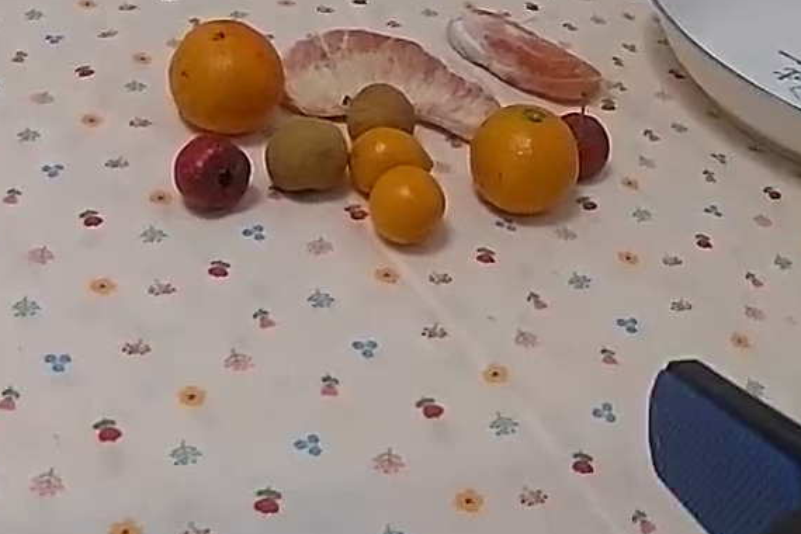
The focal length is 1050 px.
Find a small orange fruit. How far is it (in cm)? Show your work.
Pixel: (519, 151)
Opposite edges: (524, 106), (524, 215)
Size in pixels = 215 − 106 = 109 px
Physical size ≈ 3.8 cm
Depth = focal length × physical size / size in pixels = 1050 × 3.8 / 109 = 36.6 cm
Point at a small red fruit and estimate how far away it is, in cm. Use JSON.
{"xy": [207, 169], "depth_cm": 33.4}
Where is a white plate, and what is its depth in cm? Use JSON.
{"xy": [800, 42], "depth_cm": 50.1}
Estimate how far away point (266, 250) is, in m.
0.332
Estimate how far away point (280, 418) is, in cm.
27.6
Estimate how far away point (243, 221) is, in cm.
34.3
